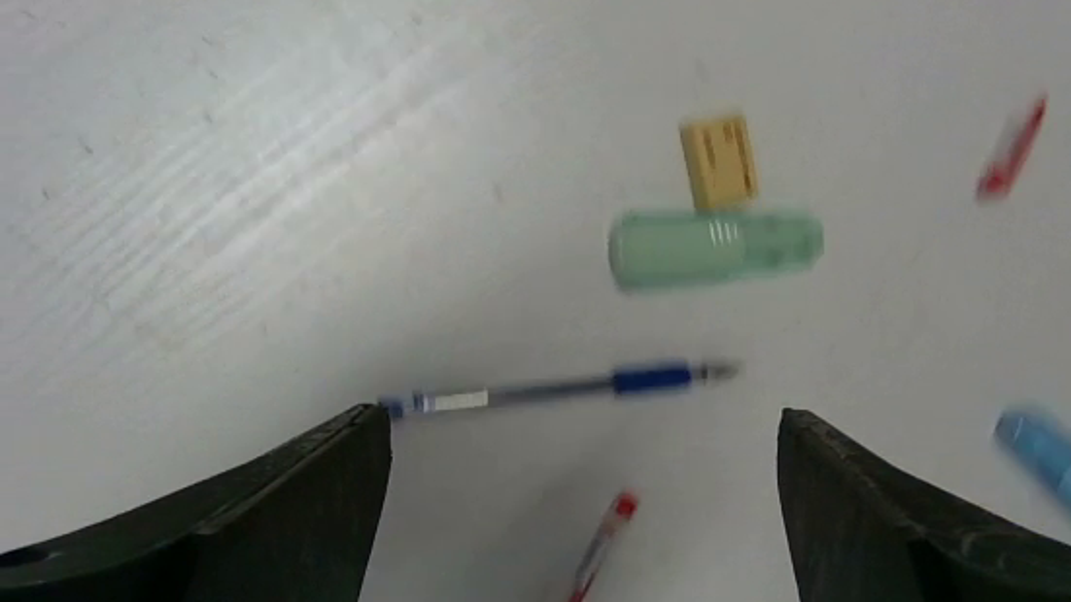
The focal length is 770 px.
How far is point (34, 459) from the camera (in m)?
0.233
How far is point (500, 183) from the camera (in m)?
0.267
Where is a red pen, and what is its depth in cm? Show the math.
Position in the image: (1007, 162)
Endpoints: (987, 199), (1044, 95)
Span in the image = √((1044 − 987)² + (199 − 95)²) = 119 px
Real span ≈ 5.4 cm
Distance = focal length × real span ÷ span in the image = 770 × 5.4 ÷ 119 = 34.9 cm
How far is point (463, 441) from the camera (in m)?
0.272
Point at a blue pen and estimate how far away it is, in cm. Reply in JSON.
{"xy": [671, 375], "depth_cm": 28.7}
